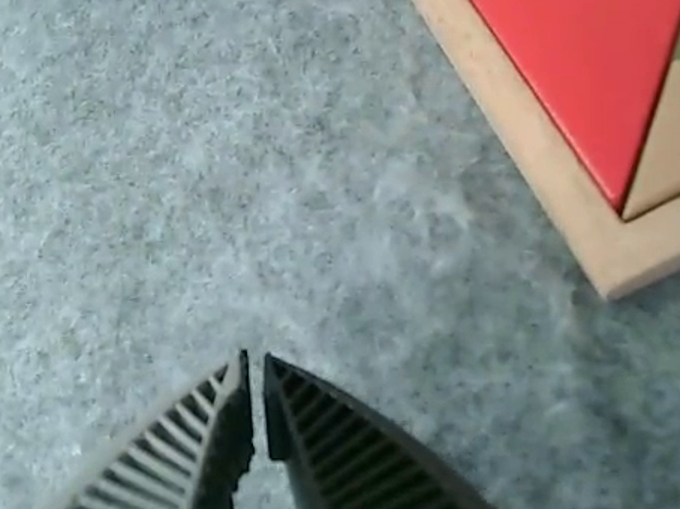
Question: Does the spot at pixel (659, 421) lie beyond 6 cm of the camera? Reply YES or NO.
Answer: YES

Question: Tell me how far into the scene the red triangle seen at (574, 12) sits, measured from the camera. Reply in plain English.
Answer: The depth at the red triangle seen at (574, 12) is 14.0 cm.

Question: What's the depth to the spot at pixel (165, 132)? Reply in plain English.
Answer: The spot at pixel (165, 132) has a depth from the camera of 18.6 cm.

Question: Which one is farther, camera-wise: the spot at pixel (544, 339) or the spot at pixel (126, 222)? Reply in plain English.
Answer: Looking at the spot at pixel (544, 339) and the spot at pixel (126, 222), the one further back is the spot at pixel (126, 222).

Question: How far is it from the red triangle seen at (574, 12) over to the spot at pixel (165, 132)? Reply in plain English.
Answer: From the red triangle seen at (574, 12) to the spot at pixel (165, 132) it is 10.7 cm.

